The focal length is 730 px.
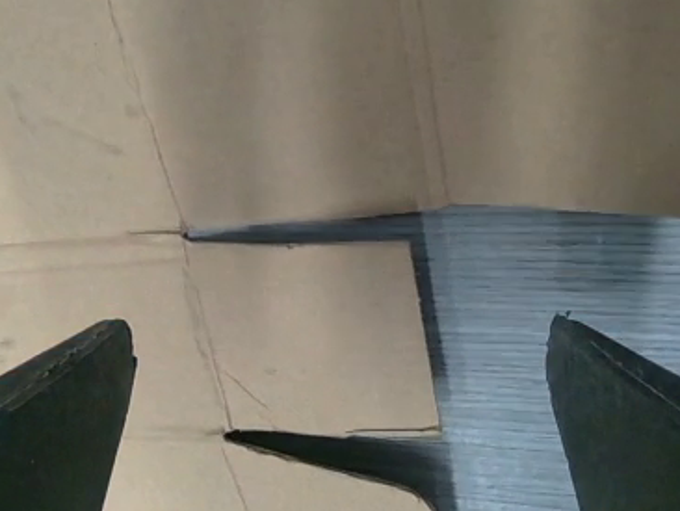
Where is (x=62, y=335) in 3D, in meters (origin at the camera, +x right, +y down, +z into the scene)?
(-0.078, 0.022, 0.205)

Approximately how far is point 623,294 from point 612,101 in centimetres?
4.3

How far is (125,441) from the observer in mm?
220

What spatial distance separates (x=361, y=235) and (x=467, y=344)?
37 millimetres

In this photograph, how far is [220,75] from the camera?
155mm

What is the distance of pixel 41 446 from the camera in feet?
0.353

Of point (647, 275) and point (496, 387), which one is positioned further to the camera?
point (496, 387)

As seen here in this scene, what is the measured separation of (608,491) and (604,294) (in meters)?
0.054

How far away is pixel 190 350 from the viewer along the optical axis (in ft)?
0.641

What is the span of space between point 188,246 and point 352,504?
8.9 cm

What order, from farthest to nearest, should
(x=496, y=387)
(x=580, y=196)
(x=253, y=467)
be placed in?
1. (x=253, y=467)
2. (x=496, y=387)
3. (x=580, y=196)

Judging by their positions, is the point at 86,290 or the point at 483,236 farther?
the point at 86,290

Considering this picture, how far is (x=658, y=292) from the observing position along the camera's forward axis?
15.5 centimetres

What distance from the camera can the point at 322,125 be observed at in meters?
0.155

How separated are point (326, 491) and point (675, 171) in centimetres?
12.9

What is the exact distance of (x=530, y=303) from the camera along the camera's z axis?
16.4 centimetres

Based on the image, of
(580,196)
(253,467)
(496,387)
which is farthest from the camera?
(253,467)

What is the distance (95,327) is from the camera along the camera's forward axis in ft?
0.459

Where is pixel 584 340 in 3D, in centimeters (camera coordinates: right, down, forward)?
(4.3, 1.5, 12.9)

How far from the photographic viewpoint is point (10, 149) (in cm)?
17.8

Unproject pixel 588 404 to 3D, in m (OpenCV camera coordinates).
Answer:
(0.043, 0.025, 0.125)

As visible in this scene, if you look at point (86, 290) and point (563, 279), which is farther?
point (86, 290)

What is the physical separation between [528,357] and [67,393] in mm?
103
